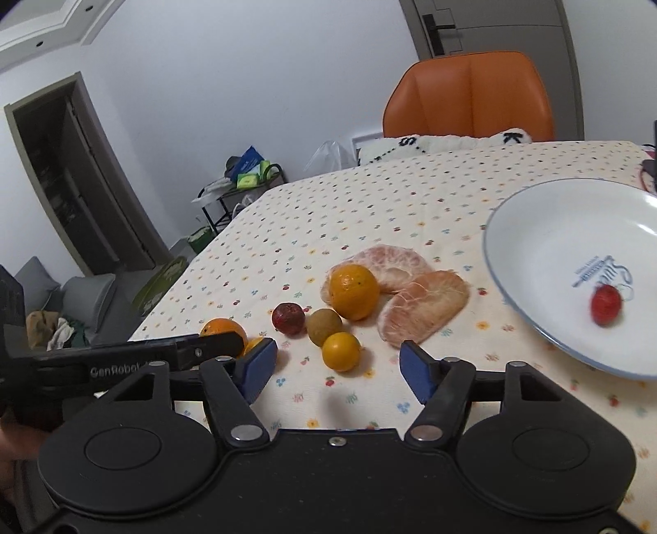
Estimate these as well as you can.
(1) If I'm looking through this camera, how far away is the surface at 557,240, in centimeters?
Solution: about 20.0 cm
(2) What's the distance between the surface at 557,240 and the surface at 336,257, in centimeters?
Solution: about 20.5 cm
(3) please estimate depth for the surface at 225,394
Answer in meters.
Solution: about 0.072 m
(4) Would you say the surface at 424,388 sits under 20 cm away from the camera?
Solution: yep
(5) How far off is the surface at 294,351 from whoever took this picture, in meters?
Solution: about 0.219 m
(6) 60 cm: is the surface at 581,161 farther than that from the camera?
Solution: nope
